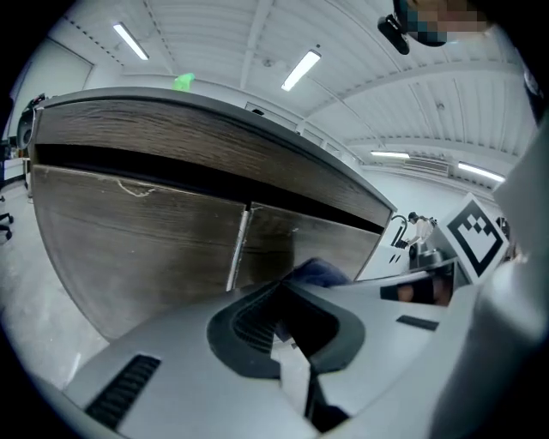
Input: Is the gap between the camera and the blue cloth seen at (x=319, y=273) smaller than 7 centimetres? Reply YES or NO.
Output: NO
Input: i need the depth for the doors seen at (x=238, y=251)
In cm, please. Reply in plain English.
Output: The estimated depth of the doors seen at (x=238, y=251) from the camera is 16.8 centimetres.
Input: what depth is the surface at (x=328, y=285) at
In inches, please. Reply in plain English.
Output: Relative to the camera, the surface at (x=328, y=285) sits at a depth of 5.0 inches.
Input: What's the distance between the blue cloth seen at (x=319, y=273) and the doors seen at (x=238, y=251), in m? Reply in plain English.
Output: Straight-line distance, the blue cloth seen at (x=319, y=273) to the doors seen at (x=238, y=251): 0.106 metres.
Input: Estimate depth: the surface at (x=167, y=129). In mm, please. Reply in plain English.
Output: The surface at (x=167, y=129) sits 85 millimetres from the camera.
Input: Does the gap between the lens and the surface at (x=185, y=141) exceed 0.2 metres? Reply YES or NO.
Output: NO
